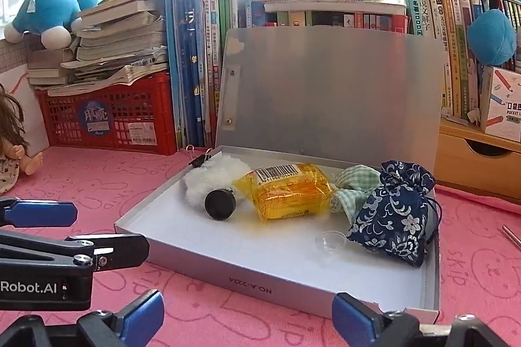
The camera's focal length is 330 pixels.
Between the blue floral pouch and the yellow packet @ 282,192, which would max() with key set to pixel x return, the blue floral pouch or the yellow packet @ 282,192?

the blue floral pouch

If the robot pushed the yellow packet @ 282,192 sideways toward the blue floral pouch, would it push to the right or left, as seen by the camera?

right

